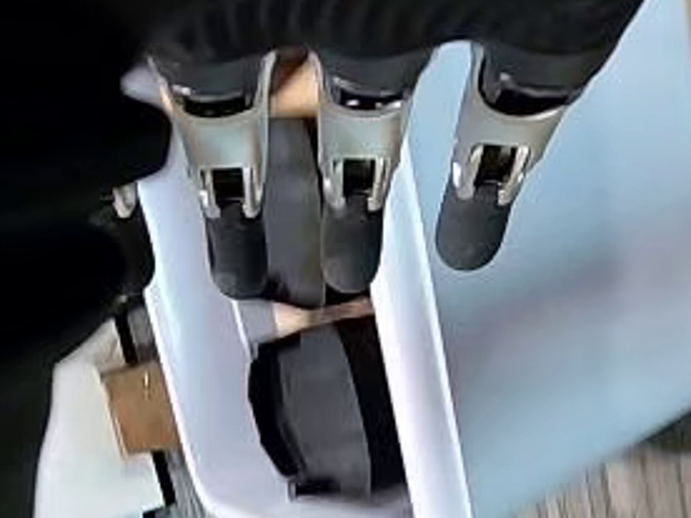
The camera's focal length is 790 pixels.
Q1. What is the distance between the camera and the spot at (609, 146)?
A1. 0.401 m

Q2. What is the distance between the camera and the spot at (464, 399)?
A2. 0.309 m

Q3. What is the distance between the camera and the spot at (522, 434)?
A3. 0.334 m

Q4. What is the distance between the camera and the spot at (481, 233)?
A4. 0.166 m

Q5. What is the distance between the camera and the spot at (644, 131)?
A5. 0.421 m

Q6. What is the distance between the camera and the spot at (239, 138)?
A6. 0.141 m

